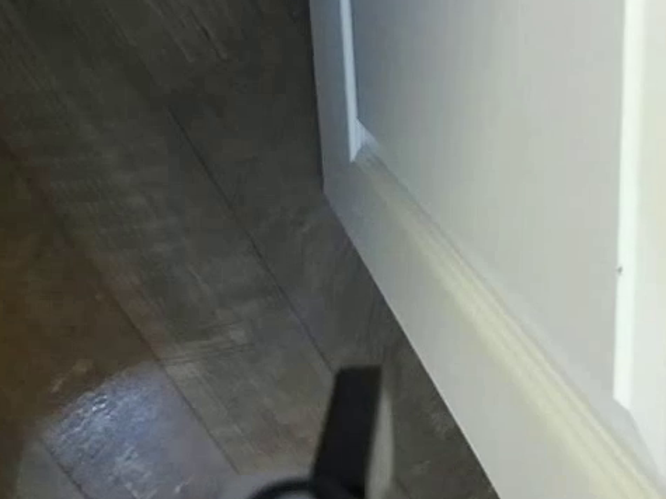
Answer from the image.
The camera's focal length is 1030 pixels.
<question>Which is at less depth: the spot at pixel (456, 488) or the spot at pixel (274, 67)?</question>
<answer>The spot at pixel (274, 67).</answer>
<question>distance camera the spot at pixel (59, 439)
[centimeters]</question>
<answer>119.0 cm.</answer>
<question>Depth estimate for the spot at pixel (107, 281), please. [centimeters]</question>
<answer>114.7 cm.</answer>
